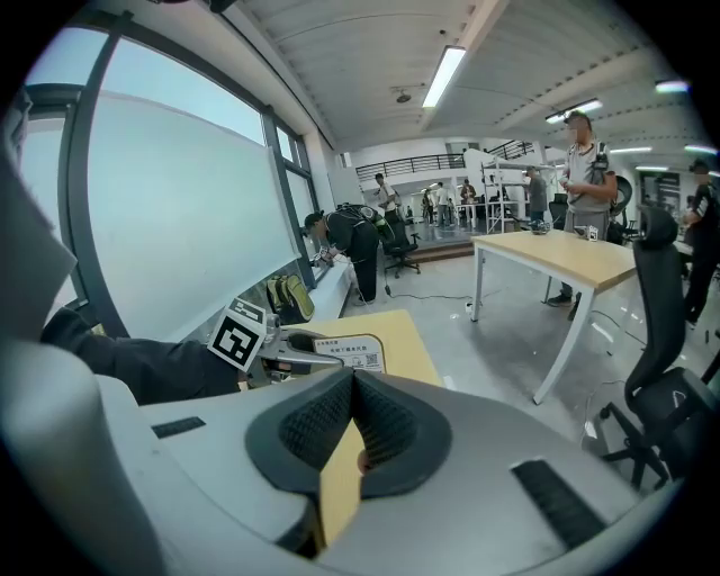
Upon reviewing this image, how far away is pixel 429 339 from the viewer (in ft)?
4.290

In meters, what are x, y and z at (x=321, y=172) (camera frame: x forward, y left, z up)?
(2.185, 0.498, 1.692)

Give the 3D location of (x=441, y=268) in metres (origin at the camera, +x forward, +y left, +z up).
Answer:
(2.607, -1.428, 0.320)

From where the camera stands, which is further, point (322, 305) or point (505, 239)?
point (322, 305)

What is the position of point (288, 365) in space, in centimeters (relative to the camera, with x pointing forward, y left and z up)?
(22.3, 9.6, -11.2)

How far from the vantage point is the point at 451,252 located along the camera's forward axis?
2.997m

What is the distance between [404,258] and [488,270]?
135.0cm

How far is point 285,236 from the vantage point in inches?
62.45

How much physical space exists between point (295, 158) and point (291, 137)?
0.340m

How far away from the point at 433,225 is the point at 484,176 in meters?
1.717

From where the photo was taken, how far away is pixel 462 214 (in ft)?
12.769

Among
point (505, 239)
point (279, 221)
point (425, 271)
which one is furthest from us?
point (425, 271)

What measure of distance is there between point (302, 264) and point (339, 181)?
1.427m

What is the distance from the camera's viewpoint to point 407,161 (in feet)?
12.063

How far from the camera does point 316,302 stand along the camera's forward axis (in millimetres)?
1535

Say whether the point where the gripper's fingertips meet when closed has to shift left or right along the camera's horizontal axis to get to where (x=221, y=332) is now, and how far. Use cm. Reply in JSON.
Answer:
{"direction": "left", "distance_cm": 16.8}

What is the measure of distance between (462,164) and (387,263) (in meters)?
3.616

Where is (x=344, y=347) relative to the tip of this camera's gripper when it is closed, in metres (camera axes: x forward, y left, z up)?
(0.158, 0.010, -0.043)

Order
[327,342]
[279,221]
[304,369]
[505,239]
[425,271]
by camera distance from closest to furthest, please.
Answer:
[304,369], [327,342], [505,239], [279,221], [425,271]

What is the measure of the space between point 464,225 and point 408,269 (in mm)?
2667

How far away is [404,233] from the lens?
2824 mm

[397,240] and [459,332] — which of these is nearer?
[459,332]

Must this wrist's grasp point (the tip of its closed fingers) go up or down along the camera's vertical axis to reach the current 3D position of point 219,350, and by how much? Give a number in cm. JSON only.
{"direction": "down", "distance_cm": 3.1}

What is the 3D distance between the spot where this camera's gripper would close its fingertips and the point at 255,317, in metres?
0.174

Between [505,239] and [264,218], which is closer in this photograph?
[505,239]

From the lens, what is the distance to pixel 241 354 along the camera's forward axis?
188mm

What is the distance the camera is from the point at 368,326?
473 mm
